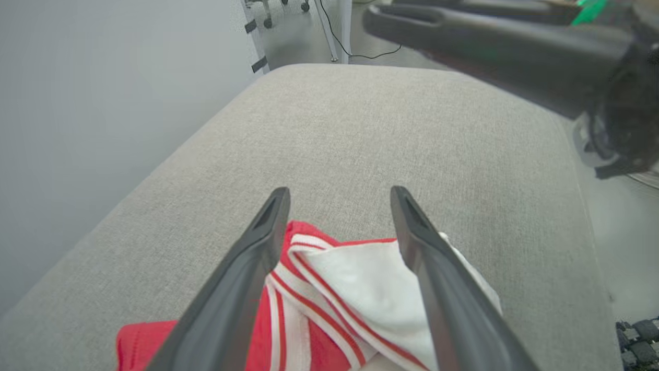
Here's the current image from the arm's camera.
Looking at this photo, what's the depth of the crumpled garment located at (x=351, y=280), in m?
0.116 m
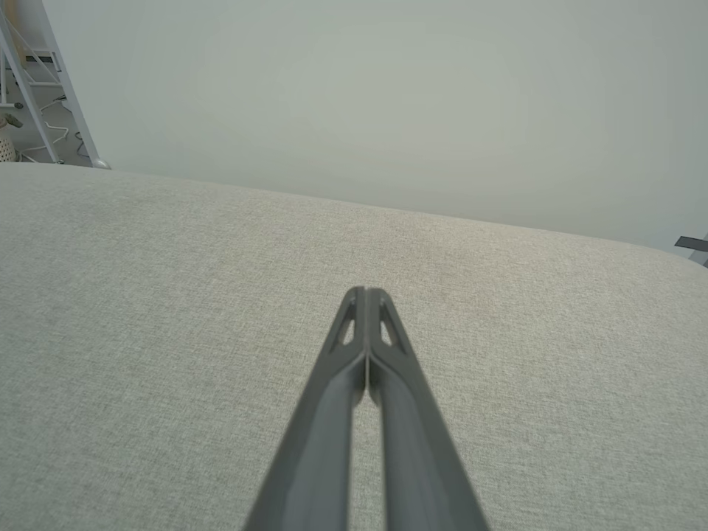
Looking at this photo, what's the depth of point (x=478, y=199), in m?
0.624 m
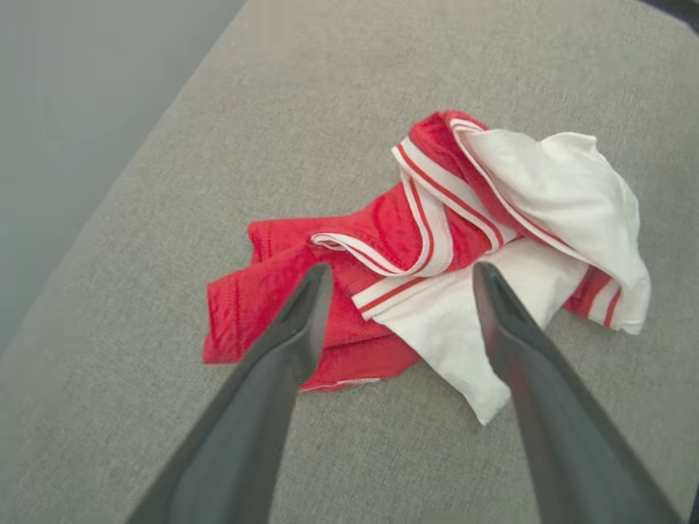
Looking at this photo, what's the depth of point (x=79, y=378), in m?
0.270 m
